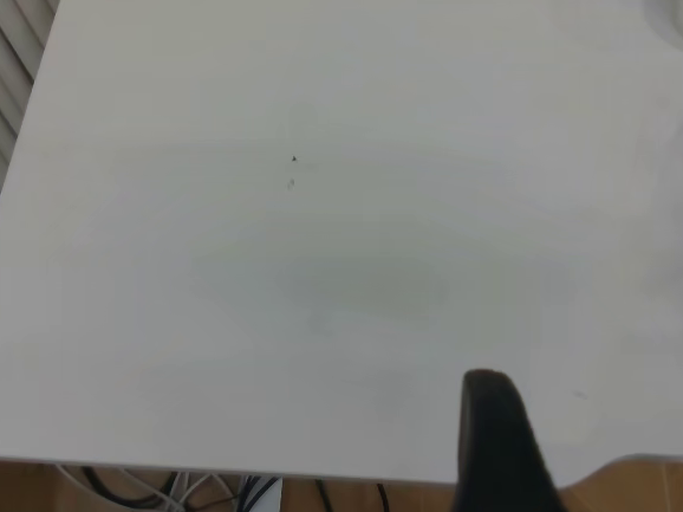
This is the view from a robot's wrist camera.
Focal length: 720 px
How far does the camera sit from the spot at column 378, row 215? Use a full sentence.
The spot at column 378, row 215 is at a depth of 531 millimetres.

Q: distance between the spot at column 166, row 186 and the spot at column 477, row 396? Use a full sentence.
As the crow flies, the spot at column 166, row 186 to the spot at column 477, row 396 is 463 millimetres.

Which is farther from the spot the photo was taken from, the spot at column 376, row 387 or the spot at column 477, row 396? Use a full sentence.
Of the spot at column 376, row 387 and the spot at column 477, row 396, the more remote from the camera is the spot at column 376, row 387.

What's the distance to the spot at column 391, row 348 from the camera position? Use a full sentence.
In this image, the depth of the spot at column 391, row 348 is roughly 488 millimetres.

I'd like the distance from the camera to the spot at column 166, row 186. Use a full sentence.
The distance between the lens and the spot at column 166, row 186 is 547 millimetres.

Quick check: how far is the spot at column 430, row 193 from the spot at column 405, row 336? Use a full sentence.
Measured point to point, the spot at column 430, row 193 and the spot at column 405, row 336 are 114 millimetres apart.

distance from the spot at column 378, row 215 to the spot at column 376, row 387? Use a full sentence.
The distance from the spot at column 378, row 215 to the spot at column 376, row 387 is 128 millimetres.

